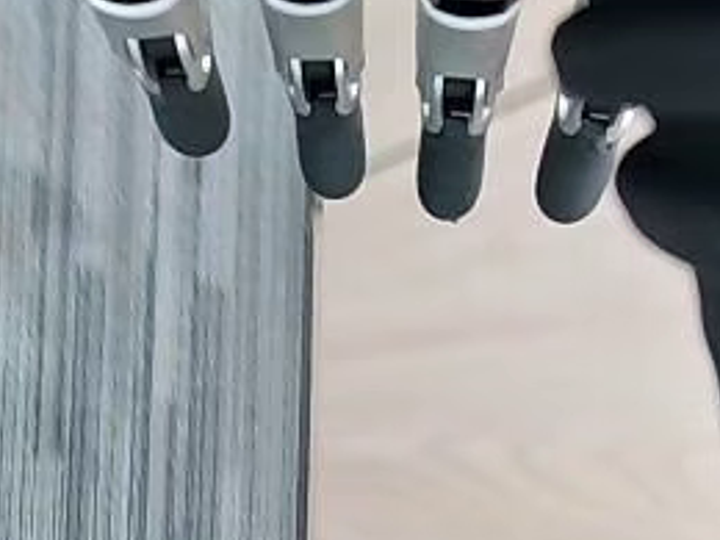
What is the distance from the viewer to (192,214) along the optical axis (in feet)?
2.456

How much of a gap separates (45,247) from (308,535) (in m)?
0.329

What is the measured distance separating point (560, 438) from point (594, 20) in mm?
455

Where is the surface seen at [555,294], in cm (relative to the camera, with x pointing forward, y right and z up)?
(51.3, 11.5, -1.5)

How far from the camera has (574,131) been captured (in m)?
0.149

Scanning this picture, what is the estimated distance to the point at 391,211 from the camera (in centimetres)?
68.1

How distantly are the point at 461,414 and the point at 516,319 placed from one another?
0.262 ft

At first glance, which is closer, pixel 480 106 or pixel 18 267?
pixel 480 106

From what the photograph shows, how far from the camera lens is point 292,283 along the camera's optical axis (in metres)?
0.794

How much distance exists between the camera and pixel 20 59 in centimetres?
68.6

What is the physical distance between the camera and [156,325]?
0.713 m

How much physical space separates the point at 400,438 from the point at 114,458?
23.0 cm

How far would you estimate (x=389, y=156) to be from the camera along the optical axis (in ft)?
2.189

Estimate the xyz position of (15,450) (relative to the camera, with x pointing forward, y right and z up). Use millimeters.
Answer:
(635, -256, -134)

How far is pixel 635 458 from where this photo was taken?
1.473 ft

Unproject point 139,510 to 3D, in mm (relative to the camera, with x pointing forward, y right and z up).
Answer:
(679, -179, -194)

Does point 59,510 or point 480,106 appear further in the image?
point 59,510

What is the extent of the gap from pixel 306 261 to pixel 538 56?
34.2 cm

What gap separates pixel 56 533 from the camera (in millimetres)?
641

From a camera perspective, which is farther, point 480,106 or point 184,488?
point 184,488

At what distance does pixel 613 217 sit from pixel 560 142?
0.345m
